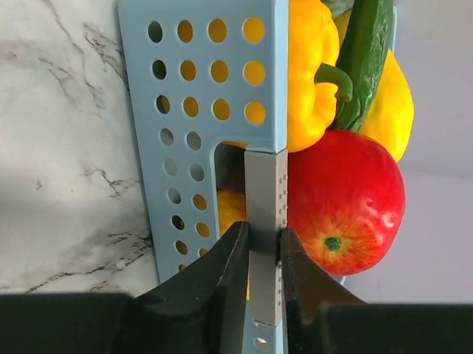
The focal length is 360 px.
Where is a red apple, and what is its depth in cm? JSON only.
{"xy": [345, 186], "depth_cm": 17.0}
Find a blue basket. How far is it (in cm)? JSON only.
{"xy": [183, 33], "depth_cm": 14.2}
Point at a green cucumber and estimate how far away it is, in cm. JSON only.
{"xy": [364, 47], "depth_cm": 19.9}
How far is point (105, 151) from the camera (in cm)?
16.4
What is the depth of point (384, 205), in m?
0.175
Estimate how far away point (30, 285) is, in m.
0.140
